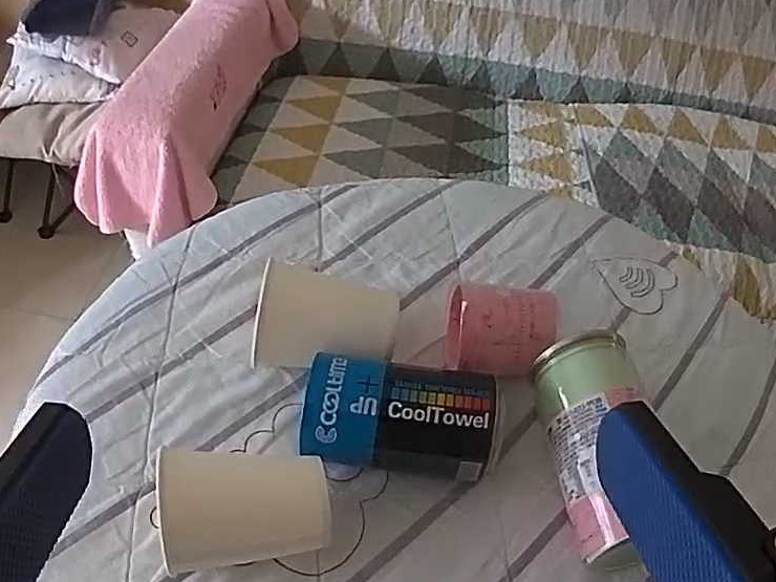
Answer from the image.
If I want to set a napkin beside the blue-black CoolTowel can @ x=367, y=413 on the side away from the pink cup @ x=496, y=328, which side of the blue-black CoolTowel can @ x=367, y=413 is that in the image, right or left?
left

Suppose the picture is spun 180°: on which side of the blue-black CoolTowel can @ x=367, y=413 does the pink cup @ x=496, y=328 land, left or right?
left

